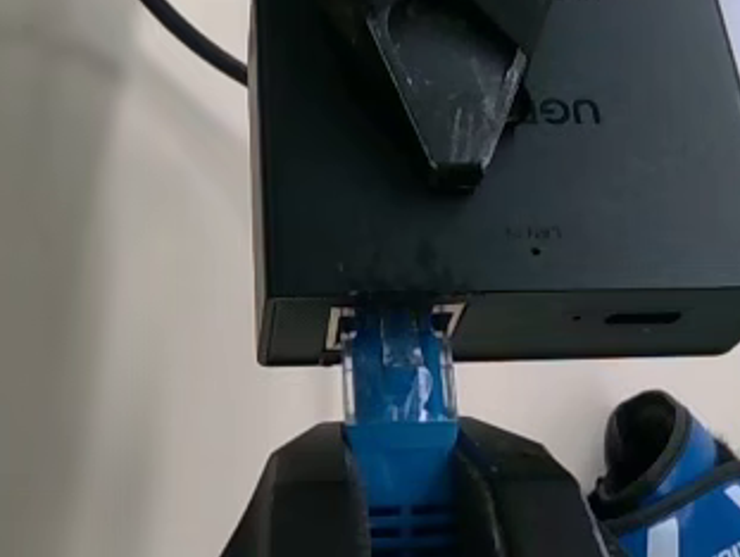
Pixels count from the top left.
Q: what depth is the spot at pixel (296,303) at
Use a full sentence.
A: In camera coordinates, the spot at pixel (296,303) has a depth of 9.5 centimetres.
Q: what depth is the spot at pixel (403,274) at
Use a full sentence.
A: In camera coordinates, the spot at pixel (403,274) has a depth of 9.6 centimetres.
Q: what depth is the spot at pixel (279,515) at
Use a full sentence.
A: In camera coordinates, the spot at pixel (279,515) has a depth of 7.6 centimetres.
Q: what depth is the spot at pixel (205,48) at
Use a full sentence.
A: In camera coordinates, the spot at pixel (205,48) has a depth of 28.1 centimetres.
